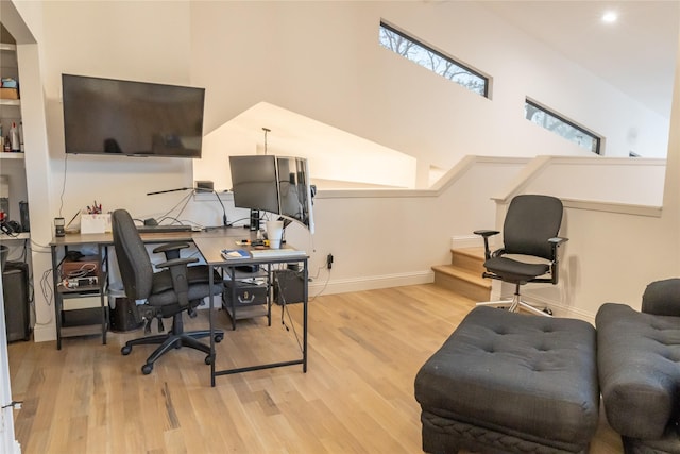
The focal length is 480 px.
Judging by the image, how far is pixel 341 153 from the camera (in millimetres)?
6805

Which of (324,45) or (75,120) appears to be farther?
(324,45)

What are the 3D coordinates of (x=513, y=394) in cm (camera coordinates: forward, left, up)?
(191, -69, -67)

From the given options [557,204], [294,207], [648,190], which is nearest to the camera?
[294,207]

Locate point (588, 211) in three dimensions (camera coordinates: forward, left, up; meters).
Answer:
(3.75, -1.93, 0.12)

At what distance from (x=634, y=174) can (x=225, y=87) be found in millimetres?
4626

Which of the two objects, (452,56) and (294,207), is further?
(452,56)

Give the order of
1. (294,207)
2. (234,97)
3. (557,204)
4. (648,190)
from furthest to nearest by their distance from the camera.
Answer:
(648,190)
(234,97)
(557,204)
(294,207)

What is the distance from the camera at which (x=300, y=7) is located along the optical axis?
16.0 feet

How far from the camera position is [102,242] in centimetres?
331

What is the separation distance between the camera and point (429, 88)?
18.9 feet

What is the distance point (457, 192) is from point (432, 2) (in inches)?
87.4

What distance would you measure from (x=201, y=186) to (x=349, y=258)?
1.59 meters

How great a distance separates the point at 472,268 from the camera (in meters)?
5.03

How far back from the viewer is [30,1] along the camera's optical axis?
3.04 metres

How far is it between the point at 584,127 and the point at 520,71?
147 centimetres

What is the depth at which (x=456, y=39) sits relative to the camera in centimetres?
596

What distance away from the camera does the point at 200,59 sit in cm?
457

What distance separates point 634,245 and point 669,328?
113 centimetres

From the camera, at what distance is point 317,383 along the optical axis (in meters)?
2.86

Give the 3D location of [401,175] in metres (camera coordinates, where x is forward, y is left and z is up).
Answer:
(6.36, -0.81, 0.67)

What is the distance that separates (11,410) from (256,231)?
2.26 metres

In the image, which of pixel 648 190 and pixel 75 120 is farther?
pixel 648 190
